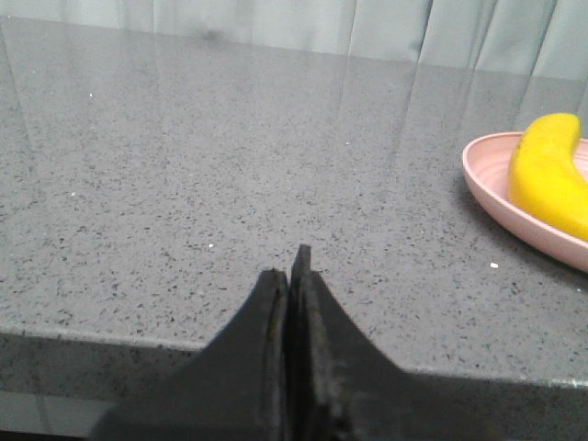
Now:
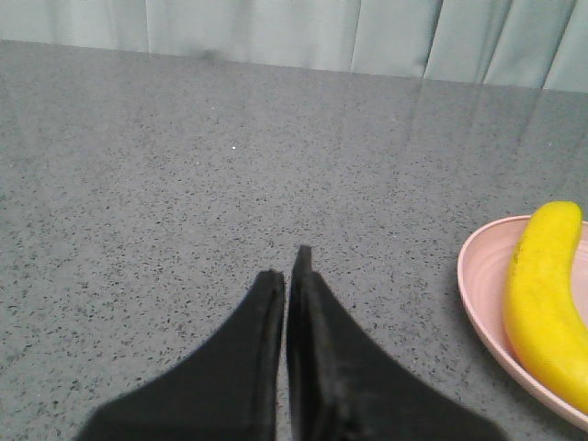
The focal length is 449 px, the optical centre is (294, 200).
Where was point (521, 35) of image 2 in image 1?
[510, 22]
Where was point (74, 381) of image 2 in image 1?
[80, 225]
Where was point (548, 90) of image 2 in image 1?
[537, 77]
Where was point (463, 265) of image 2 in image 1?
[467, 160]
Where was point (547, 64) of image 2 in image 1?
[535, 52]
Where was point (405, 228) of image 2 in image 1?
[407, 149]
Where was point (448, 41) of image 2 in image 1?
[442, 26]
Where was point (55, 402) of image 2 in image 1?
[59, 238]
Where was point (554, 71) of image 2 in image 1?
[542, 58]
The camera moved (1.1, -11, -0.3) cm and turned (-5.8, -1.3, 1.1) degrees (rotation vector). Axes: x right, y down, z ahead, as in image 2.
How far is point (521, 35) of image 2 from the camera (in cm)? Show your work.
Match in image 1: (510, 22)
Lens distortion: small
Corrected for the turn = (510, 22) rotated by (5.8, 1.3, -1.1) degrees = (529, -40)
Disparity in y = -40 - 35 = -75 px
Pixels from centre = -40 - 200 = -240 px
Depth = (focal length · move down - pixels from centre · move ahead) / disparity = (449 · (-11) - (-240) · (-0.3)) / (-75) = (-4939 - 72) / (-75) = -5011 / (-75) = 66.8 cm
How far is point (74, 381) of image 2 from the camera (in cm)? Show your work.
Match in image 1: (80, 225)
Lens distortion: small
Corrected for the turn = (80, 225) rotated by (5.8, 1.3, -1.1) degrees = (93, 183)
Disparity in y = 183 - 381 = -198 px
Pixels from centre = 183 - 200 = -17 px
Depth = (focal length · move down - pixels from centre · move ahead) / disparity = (449 · (-11) - (-17) · (-0.3)) / (-198) = (-4939 - 5.1) / (-198) = -4944.1 / (-198) = 25.0 cm
